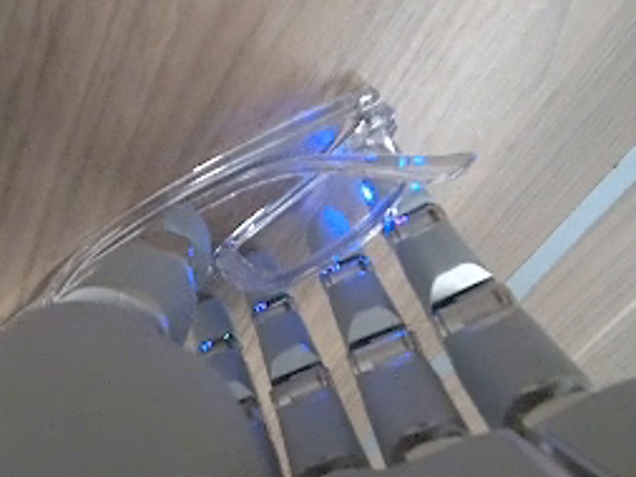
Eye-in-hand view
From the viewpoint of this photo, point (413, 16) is 0.175 m away.
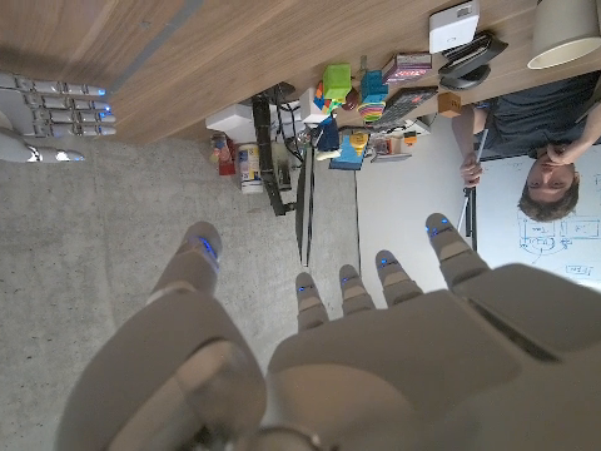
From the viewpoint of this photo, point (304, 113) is 0.822 m away.
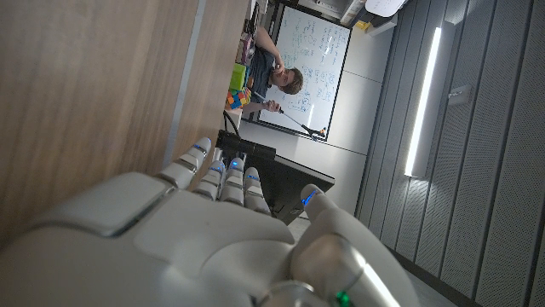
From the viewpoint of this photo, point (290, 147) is 2.222 m away.
